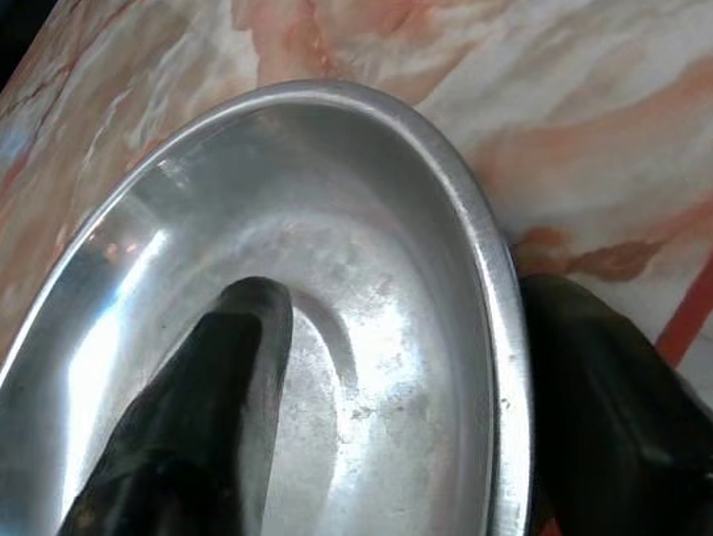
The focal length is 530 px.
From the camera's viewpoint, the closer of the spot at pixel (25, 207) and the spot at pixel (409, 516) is the spot at pixel (409, 516).
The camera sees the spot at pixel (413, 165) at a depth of 4.4 inches.
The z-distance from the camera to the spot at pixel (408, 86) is 6.7 inches.
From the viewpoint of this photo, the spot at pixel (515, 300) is 3.0 inches away.
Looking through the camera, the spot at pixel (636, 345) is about 2.9 inches away.
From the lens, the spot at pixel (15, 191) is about 18.4 inches away.
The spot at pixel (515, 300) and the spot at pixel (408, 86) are 4.4 inches apart.
